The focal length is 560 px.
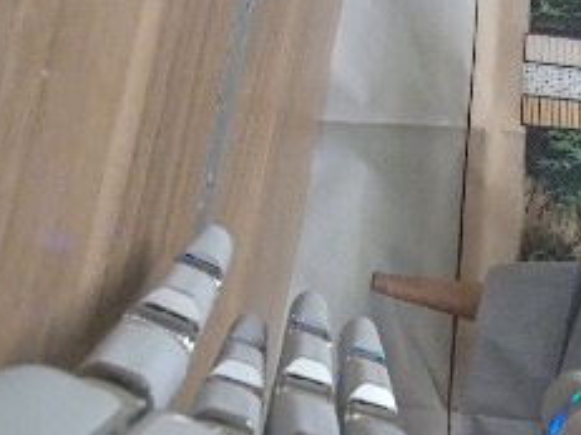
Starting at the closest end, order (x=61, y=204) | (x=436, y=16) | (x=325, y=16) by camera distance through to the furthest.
(x=61, y=204) < (x=325, y=16) < (x=436, y=16)

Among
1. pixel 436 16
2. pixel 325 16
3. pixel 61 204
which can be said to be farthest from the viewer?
pixel 436 16

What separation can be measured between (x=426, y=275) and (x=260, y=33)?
27.3 cm

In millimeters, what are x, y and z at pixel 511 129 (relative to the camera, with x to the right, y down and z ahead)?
(199, -73, 489)

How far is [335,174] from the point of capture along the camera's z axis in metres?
0.534

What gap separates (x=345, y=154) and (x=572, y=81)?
0.218 m

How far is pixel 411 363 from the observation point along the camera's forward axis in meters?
0.487

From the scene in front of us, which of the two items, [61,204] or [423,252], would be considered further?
[423,252]

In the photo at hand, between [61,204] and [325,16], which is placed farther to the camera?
[325,16]

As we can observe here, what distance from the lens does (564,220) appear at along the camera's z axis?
0.455 meters

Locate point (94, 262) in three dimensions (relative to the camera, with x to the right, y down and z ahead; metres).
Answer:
(-0.052, 0.013, 0.173)

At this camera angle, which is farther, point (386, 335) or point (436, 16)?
point (436, 16)

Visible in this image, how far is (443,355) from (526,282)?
9.7cm

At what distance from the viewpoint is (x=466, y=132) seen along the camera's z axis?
19.59 inches

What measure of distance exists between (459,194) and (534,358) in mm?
152

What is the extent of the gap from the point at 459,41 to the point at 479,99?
0.058 m

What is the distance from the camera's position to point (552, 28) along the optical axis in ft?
1.709

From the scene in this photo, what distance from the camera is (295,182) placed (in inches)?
17.93

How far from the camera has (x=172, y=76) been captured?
20.7cm

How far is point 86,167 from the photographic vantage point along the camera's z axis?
0.163m

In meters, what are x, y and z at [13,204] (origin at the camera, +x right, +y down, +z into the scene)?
(-0.056, -0.001, 0.137)

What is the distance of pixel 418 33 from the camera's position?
1.781 ft
